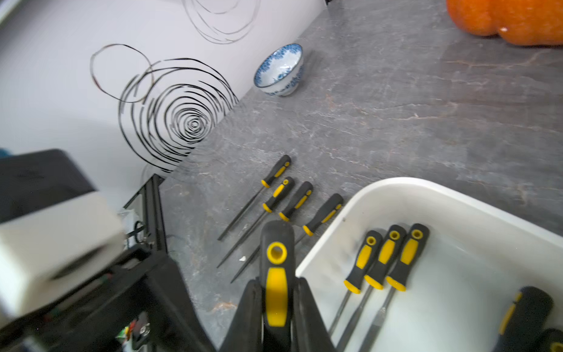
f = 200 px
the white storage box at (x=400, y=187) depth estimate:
187 mm
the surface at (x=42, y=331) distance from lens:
96 mm
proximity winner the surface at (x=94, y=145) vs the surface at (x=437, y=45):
The surface at (x=437, y=45)
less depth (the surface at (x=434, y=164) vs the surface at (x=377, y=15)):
The surface at (x=434, y=164)
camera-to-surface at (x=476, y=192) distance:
204 mm
